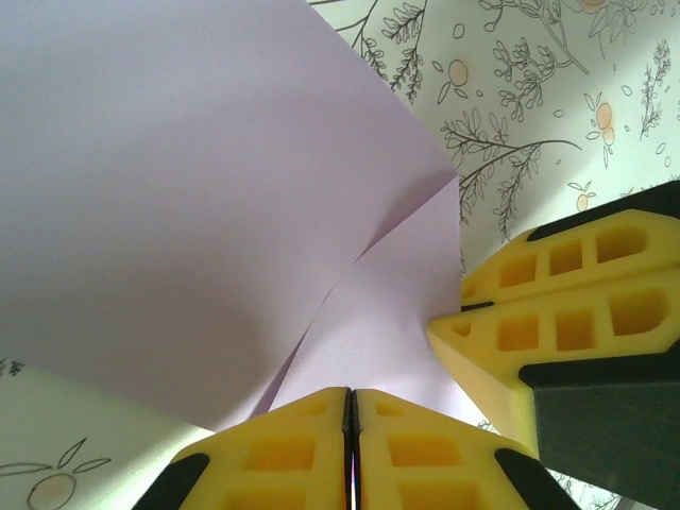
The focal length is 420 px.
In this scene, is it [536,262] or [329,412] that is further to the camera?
[536,262]

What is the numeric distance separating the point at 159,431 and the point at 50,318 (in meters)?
0.036

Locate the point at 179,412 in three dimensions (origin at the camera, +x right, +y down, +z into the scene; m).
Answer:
(-0.040, 0.038, 0.101)

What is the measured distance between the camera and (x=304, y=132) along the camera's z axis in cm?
11.2

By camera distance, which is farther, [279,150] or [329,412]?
[279,150]

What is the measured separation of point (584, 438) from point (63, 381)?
0.111 m

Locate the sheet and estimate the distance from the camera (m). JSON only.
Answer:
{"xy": [191, 213], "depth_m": 0.099}

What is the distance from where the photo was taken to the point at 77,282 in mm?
88

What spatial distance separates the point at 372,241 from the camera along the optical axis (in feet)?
0.409

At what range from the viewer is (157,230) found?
9.5 centimetres

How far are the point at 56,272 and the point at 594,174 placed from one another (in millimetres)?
207

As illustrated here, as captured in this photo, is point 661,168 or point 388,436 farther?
point 661,168

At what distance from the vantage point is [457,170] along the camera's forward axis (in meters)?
0.142

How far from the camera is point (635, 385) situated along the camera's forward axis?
0.070m

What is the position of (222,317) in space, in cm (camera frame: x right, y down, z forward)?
(-3.1, 1.5, 10.4)

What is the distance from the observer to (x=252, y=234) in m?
0.107

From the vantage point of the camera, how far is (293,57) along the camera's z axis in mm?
109

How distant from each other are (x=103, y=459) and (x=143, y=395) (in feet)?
0.052
